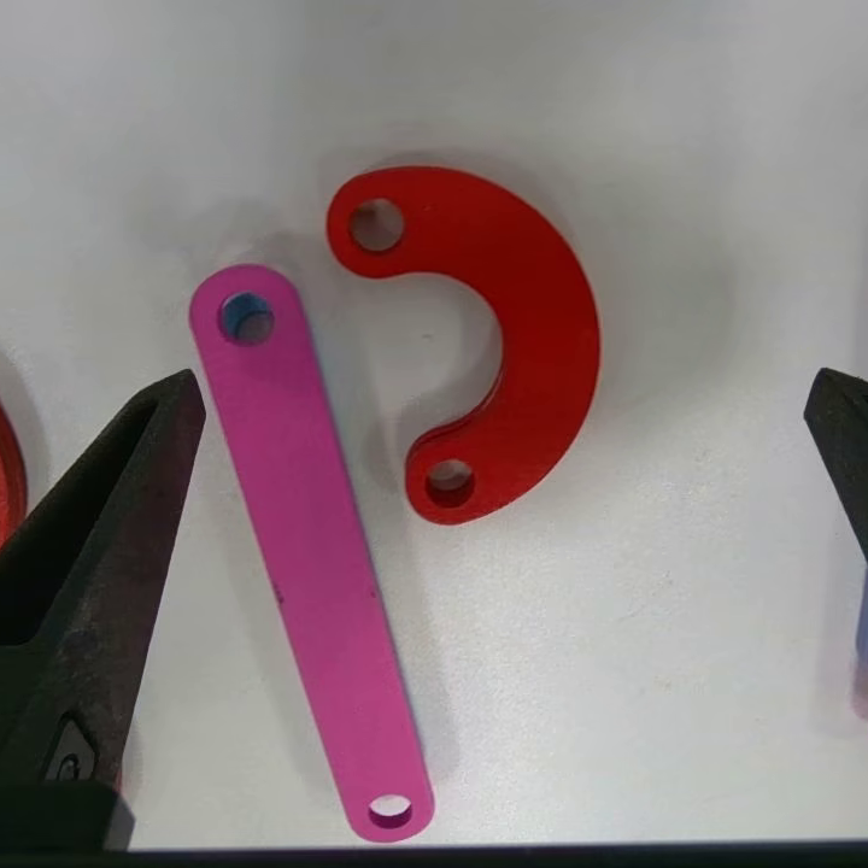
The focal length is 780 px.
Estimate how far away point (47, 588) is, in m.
0.08
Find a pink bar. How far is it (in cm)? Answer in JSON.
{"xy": [309, 544], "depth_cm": 14.9}
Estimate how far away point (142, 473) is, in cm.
9.5
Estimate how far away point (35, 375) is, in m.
0.15
